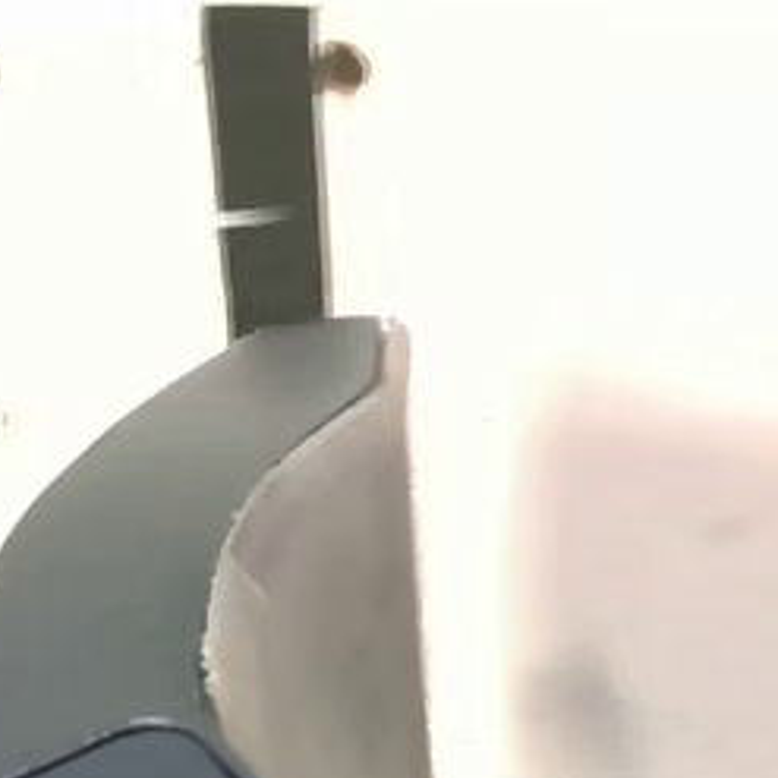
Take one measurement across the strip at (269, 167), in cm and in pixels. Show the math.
True size ≈ 1.8 cm
Edge pixels: (216, 172), (319, 163)
Size in the image = √((319 - 216)² + (172 - 163)²) = 103 px
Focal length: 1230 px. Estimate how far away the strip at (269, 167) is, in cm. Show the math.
Depth = focal length × true size / size in the image = 1230 × 1.8 / 103 = 21.5 cm
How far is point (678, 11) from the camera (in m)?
0.184
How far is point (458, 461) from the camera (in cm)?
22.4
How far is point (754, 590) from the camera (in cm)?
22.3
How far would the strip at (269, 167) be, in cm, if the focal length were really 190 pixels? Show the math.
Depth = focal length × true size / size in the image = 190 × 1.8 / 103 = 3.3 cm
